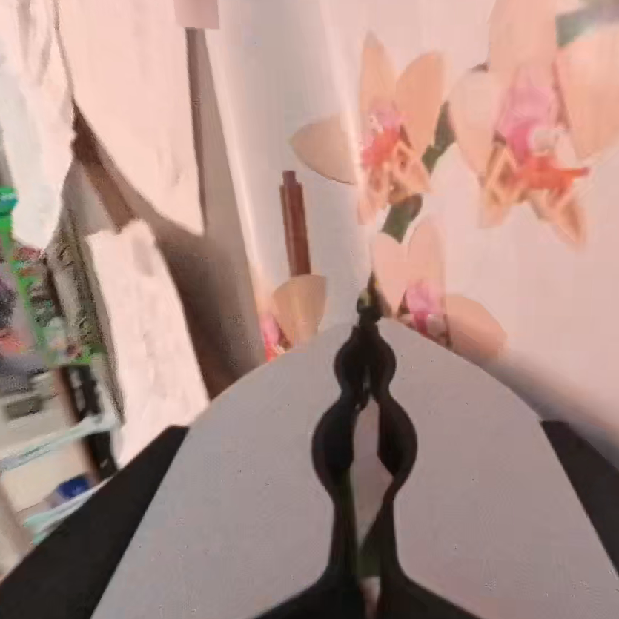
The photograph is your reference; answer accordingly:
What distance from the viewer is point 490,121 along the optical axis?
10.2 centimetres

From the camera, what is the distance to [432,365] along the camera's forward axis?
10.8 centimetres

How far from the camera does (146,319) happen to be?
0.358 metres

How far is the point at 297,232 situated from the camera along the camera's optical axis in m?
0.176

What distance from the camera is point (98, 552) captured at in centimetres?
7.5

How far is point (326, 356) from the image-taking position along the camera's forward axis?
0.369 feet

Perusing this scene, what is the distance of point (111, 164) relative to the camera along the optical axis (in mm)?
397

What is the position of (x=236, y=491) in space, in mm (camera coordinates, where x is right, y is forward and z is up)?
(-10, 83, -26)

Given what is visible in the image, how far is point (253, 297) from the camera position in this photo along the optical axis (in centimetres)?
22.5

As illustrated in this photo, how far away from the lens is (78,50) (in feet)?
1.171
